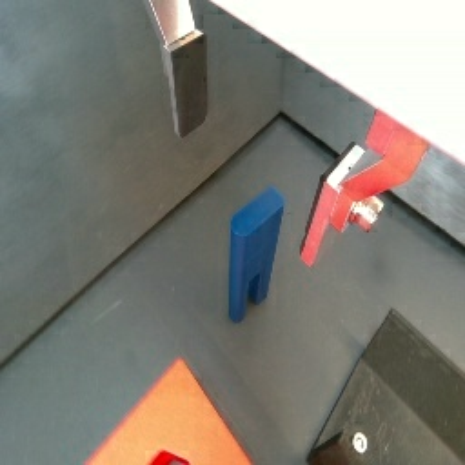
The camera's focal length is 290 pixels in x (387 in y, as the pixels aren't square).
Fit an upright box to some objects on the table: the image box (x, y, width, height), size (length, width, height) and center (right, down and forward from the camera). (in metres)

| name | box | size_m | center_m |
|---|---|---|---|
| blue plastic block | [229, 187, 54, 136] | [0.039, 0.016, 0.100] | [0.014, 0.022, 0.224] |

